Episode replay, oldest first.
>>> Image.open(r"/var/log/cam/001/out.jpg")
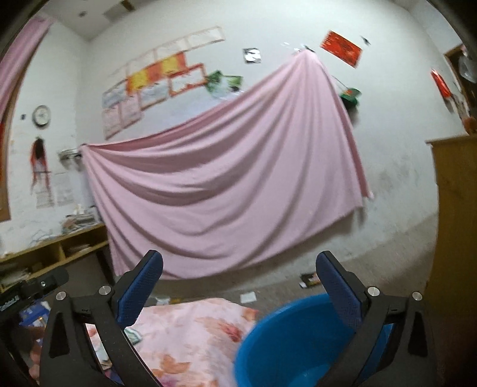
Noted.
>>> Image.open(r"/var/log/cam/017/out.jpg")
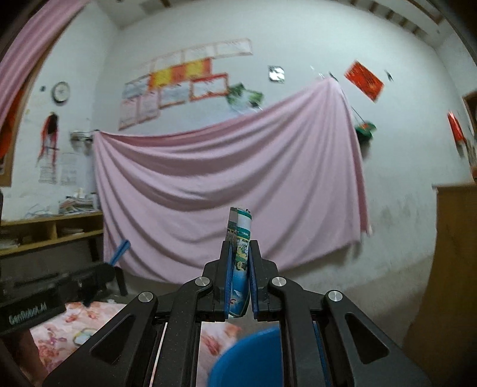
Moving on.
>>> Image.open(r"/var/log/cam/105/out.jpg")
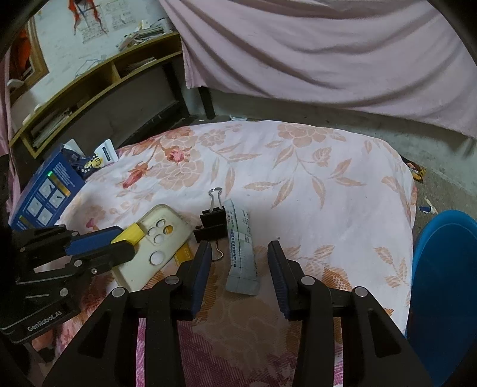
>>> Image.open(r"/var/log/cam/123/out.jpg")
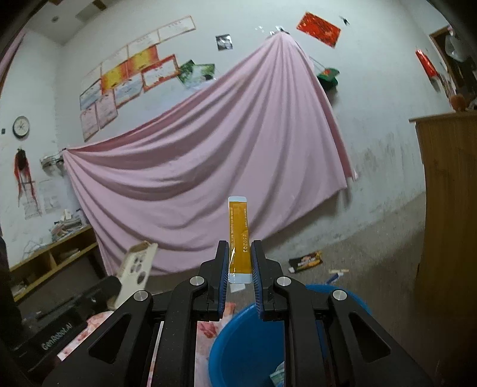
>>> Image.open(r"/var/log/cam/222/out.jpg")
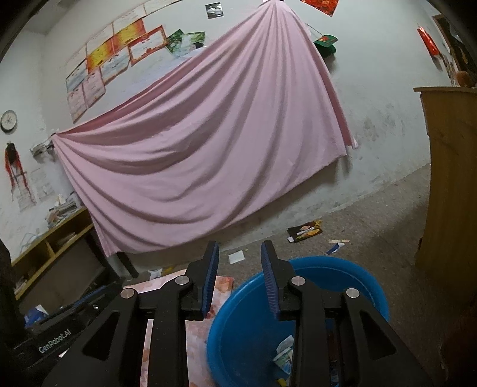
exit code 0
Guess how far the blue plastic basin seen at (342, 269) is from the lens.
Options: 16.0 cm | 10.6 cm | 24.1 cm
24.1 cm

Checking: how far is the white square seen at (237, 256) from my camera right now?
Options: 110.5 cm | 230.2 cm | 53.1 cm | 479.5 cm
110.5 cm

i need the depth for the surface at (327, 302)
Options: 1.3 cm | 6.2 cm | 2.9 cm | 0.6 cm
6.2 cm

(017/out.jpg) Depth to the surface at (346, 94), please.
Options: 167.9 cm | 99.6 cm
99.6 cm

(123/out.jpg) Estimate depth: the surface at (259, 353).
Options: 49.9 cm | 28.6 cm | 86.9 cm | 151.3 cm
28.6 cm

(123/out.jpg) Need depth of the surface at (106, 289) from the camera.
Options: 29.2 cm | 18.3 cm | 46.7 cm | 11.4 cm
11.4 cm

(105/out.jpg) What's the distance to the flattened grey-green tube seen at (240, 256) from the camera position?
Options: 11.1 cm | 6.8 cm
11.1 cm

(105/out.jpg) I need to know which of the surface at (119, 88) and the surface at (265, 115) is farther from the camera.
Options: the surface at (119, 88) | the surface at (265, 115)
the surface at (265, 115)

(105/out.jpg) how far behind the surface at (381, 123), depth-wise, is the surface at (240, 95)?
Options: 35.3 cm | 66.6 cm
35.3 cm

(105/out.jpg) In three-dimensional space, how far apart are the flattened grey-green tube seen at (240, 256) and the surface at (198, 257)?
2.8 cm

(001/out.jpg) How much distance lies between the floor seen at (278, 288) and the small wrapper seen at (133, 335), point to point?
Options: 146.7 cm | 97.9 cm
97.9 cm

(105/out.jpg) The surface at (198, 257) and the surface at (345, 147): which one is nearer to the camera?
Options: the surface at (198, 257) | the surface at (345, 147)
the surface at (198, 257)

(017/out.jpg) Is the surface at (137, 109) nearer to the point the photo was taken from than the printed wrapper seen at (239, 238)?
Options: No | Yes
No

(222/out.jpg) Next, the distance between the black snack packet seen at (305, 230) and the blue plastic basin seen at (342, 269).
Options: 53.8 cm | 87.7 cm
87.7 cm

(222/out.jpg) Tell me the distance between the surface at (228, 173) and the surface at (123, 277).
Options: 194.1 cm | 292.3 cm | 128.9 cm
128.9 cm

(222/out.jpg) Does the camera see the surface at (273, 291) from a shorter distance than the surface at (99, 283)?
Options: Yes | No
Yes

